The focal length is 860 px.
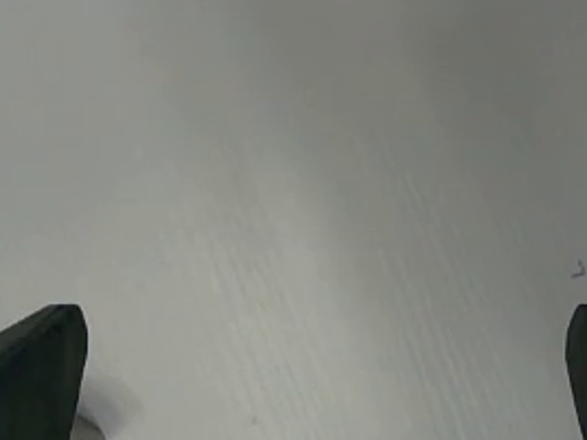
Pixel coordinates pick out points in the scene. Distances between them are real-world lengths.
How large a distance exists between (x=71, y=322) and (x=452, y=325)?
14.4cm

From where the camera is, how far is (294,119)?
0.26m

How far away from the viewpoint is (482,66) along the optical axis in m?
0.24

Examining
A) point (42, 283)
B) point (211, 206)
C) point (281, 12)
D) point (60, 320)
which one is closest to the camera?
point (60, 320)

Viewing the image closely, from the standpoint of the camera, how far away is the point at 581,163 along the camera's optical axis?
0.24 metres

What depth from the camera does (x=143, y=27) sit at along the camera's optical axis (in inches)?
10.46

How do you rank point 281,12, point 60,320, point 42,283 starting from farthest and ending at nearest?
point 42,283
point 281,12
point 60,320

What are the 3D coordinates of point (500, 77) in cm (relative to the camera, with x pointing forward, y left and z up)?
(24.2, -5.9, 4.1)

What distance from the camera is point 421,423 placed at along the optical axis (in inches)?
10.77

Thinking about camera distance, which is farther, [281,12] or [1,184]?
[1,184]

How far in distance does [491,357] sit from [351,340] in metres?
0.04

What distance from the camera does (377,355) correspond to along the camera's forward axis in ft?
0.89

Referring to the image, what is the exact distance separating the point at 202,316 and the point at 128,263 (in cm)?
3.0

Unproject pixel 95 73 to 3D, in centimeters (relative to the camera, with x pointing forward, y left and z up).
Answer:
(27.3, 6.2, 4.6)

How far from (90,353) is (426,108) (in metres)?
0.14

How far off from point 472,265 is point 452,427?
0.05 meters

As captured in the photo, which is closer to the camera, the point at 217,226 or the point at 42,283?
the point at 217,226

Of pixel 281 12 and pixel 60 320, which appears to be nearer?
pixel 60 320

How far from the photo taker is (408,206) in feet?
0.85

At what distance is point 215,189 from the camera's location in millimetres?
272

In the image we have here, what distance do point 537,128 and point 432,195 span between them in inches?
1.43

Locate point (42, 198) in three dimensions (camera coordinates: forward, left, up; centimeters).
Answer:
(28.9, 8.3, 0.7)

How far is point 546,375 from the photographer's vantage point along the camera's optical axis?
0.851ft
